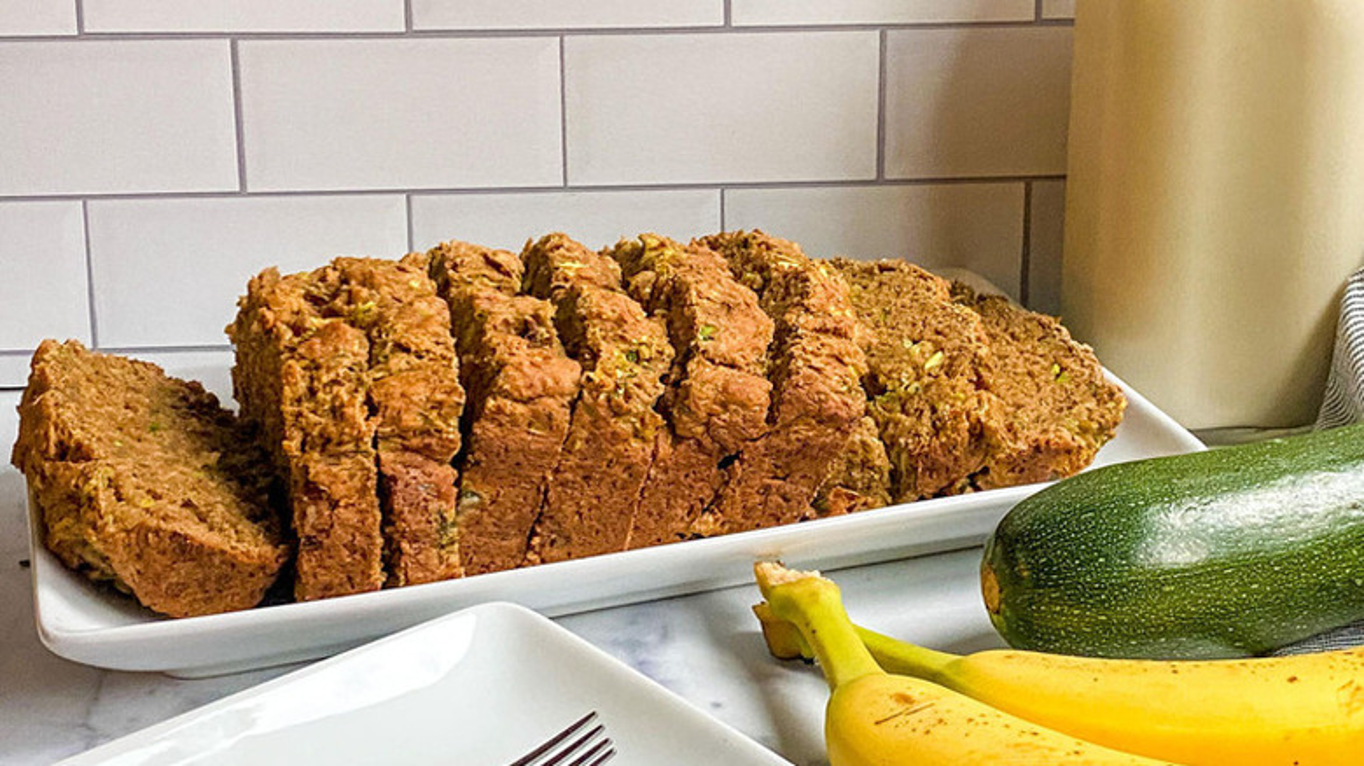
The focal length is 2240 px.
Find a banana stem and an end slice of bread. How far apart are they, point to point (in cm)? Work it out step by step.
Banana stem: at (869, 639), depth ≈ 57.0 cm
End slice of bread: at (146, 481), depth ≈ 59.4 cm
Gap in the image plane ≈ 19.4 cm
Depth gap = 59.4 - 57.0 = 2.4 cm
Total distance = sqrt(gap in the image plane^2 + depth gap^2) = sqrt(19.4^2 + 2.4^2) = 19.5 cm
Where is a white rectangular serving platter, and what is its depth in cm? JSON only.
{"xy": [537, 586], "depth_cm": 60.7}
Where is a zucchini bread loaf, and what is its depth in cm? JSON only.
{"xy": [548, 415], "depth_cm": 60.1}
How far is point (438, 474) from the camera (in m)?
0.60
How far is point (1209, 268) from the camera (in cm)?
74.2
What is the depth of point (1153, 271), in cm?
75.1
